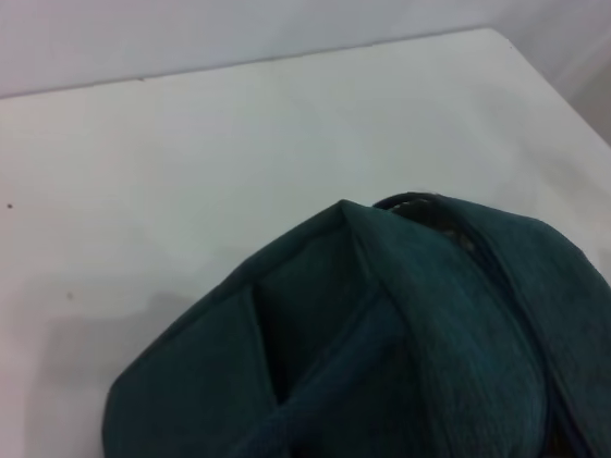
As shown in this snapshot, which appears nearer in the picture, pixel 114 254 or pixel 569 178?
pixel 114 254

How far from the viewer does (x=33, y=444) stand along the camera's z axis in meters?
0.274

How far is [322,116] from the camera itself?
513 millimetres

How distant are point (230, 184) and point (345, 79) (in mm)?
187

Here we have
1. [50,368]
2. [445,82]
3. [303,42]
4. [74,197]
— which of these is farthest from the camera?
[445,82]

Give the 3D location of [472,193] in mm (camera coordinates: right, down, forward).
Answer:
(138, -30, 555)

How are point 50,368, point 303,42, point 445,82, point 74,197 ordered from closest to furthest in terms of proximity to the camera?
point 50,368 < point 74,197 < point 303,42 < point 445,82

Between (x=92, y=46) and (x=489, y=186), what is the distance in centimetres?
34.6

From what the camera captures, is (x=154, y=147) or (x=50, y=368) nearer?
(x=50, y=368)

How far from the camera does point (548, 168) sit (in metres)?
0.646

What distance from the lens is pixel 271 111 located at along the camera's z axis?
1.591 feet

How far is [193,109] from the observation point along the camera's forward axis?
1.458ft

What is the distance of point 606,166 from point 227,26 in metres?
0.456

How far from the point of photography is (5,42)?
33.7 cm

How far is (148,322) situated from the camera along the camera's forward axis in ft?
1.097

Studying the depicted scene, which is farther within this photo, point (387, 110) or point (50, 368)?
point (387, 110)

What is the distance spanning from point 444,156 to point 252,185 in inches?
8.19

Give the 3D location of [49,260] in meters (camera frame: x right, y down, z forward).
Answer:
(-0.126, 0.016, 0.327)

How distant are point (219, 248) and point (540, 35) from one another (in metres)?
0.703

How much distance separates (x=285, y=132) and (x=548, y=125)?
13.65 inches

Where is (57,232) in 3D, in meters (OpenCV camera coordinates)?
(-0.127, 0.002, 0.339)

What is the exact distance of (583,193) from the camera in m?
0.649

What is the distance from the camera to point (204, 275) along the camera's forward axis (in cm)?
36.8
